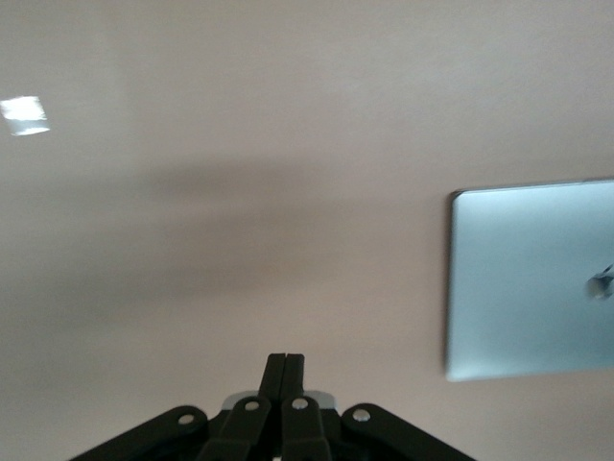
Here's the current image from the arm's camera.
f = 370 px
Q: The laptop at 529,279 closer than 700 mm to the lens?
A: Yes
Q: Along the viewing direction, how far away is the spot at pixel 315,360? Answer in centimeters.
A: 40.3 cm
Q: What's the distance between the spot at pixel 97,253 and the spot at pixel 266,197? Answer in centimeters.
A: 17.5 cm
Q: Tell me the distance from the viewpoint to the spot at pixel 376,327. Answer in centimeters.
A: 39.2 cm
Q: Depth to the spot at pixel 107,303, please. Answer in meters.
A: 0.376 m
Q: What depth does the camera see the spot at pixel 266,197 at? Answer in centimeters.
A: 34.9 cm
